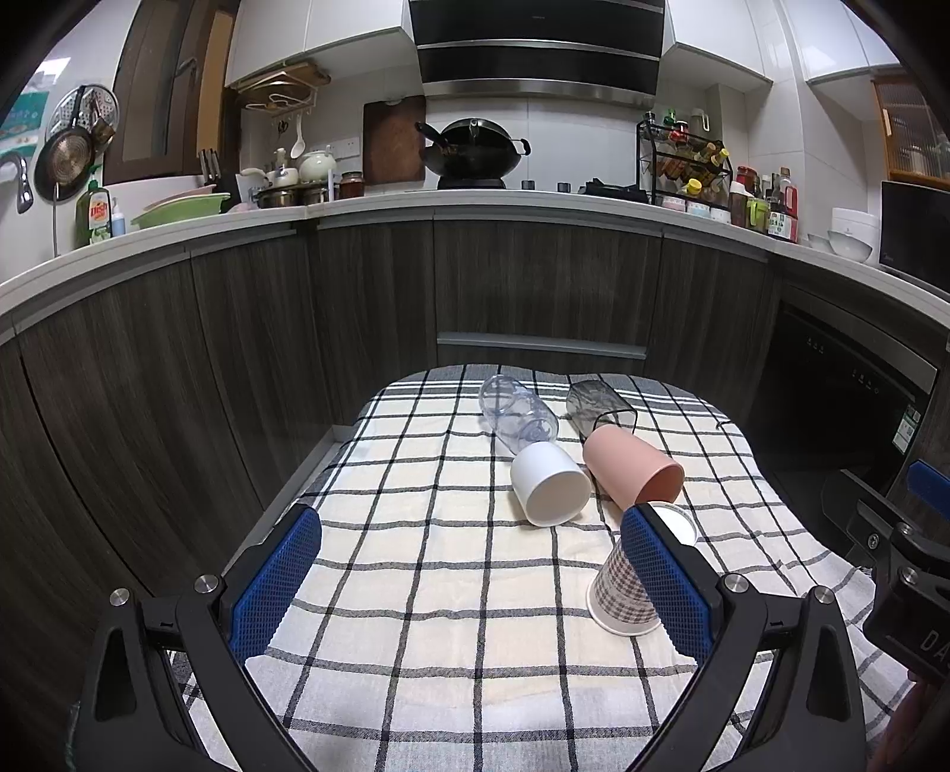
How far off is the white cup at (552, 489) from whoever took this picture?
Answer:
It's roughly 12 in from the lens.
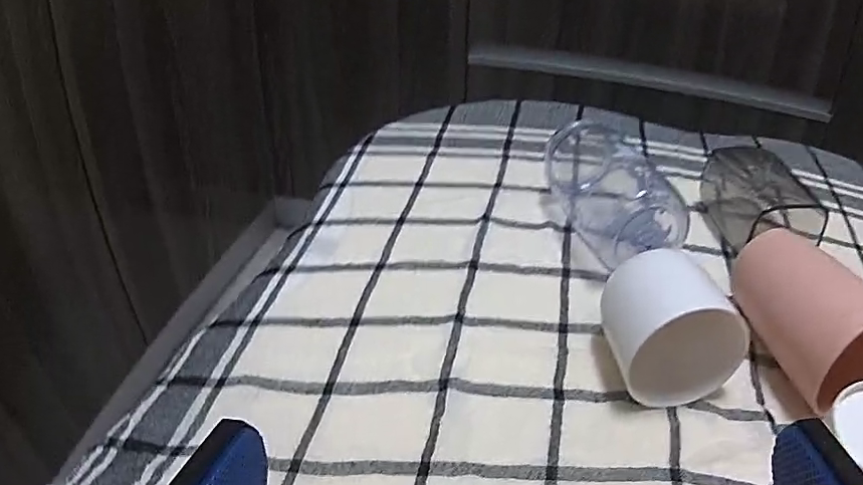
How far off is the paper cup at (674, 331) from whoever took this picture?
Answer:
It's roughly 11 in from the lens.
